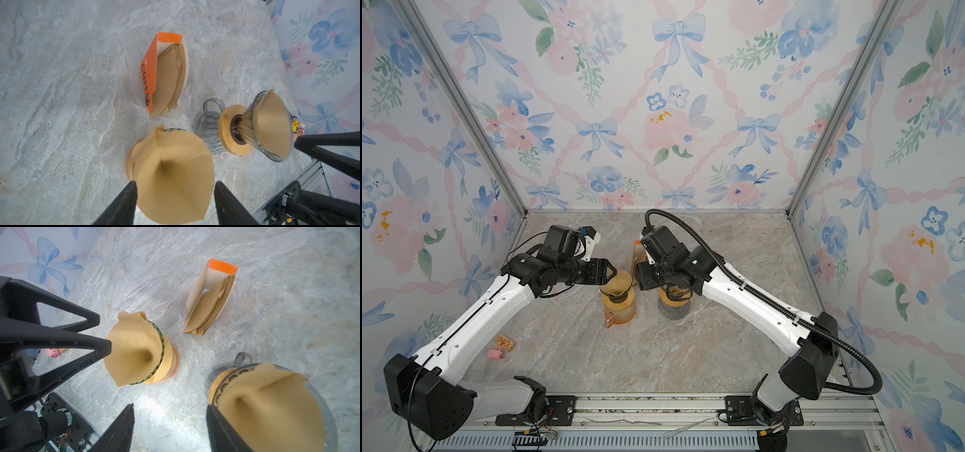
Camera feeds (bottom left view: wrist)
**Question:** How far is the dripper @ (166,361) in front of your fingers, counting only the gripper's forward direction (millimetres)? No need to be exact. Use a full sentence.
**Answer:** For the fingertips to be even with the dripper @ (166,361), the arm must advance 132 millimetres.

